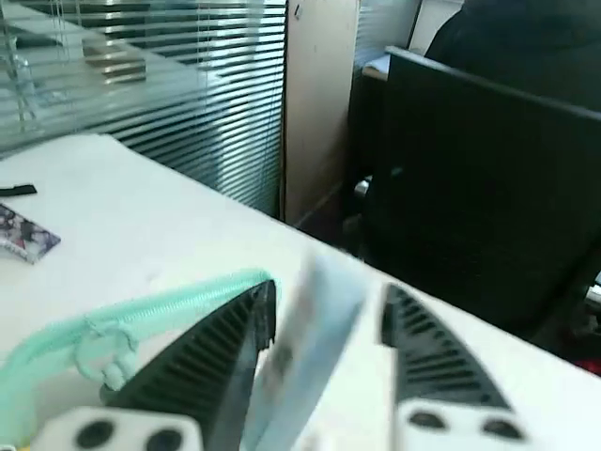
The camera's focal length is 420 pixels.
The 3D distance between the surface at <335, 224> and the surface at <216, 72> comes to 0.81m.
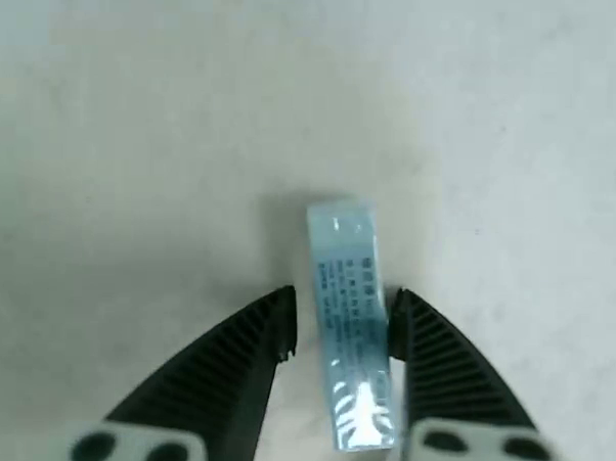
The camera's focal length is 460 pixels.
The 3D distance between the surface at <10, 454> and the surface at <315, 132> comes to 0.13m.
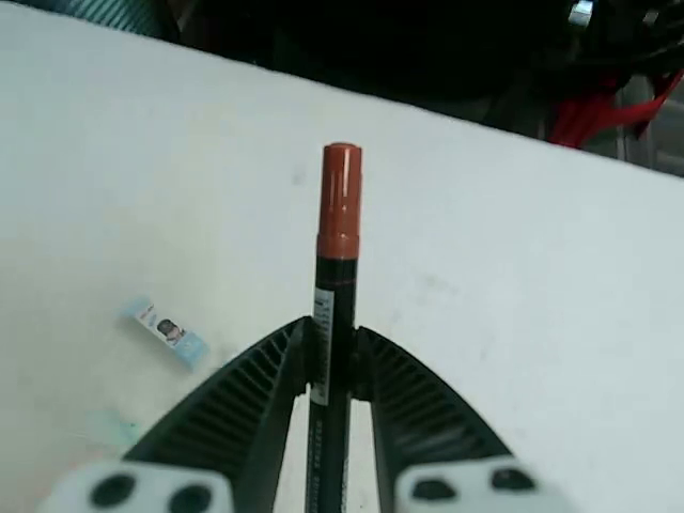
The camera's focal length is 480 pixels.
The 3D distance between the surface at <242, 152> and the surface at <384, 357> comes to 0.32m.
